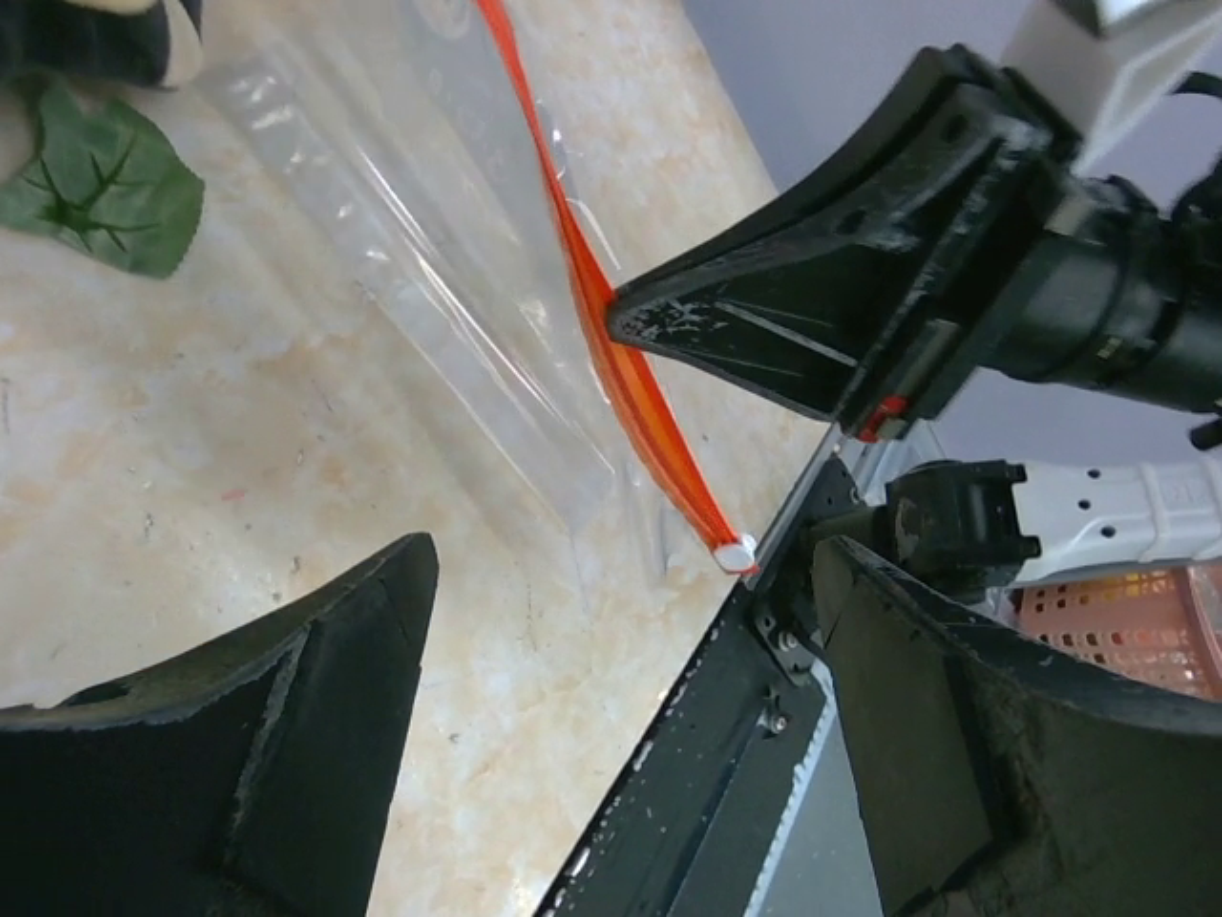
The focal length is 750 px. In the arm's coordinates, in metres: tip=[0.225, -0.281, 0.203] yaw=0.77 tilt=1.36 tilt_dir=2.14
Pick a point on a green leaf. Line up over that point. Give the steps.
Green leaf: pixel (107, 190)
Going straight down, the gripper lands at: (284, 660)
Offset right in the image ≈ -0.098 m
Offset up in the image ≈ 0.155 m
Image right, in the arm's axes = (cos(yaw), sin(yaw)) = (cos(0.77), sin(0.77)) = (0.718, 0.696)
Image up, in the arm's axes = (-sin(yaw), cos(yaw)) = (-0.696, 0.718)
Move = offset right × image right + offset up × image up = -0.098 × (0.718, 0.696) + 0.155 × (-0.696, 0.718) = (-0.178, 0.043) m
Goal = tip + move = (0.225, -0.281) + (-0.178, 0.043) = (0.047, -0.238) m
Distance to move = √((-0.178)² + 0.043²) = 0.183 m
Lined up to begin with (within 0.02 m)? 0.183 ≥ 0.02, so no
